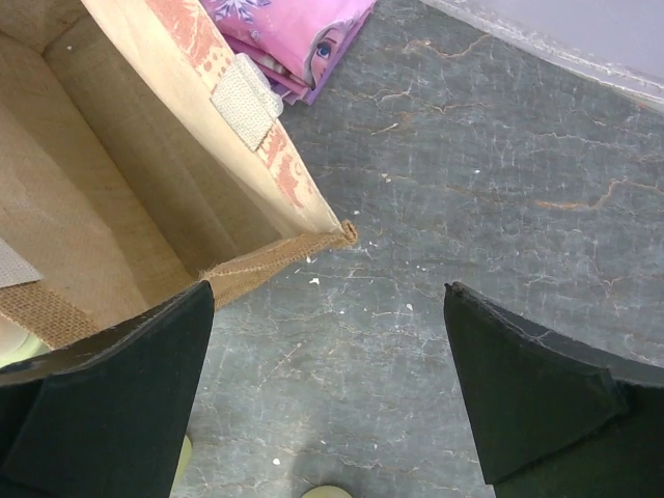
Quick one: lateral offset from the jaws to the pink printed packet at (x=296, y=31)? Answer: 3.4 centimeters to the left, more or less.
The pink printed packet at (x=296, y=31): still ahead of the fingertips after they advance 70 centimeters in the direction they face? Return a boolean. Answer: False
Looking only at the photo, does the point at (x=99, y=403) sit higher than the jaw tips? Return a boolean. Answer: False.
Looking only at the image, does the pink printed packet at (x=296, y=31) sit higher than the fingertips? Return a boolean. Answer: True.
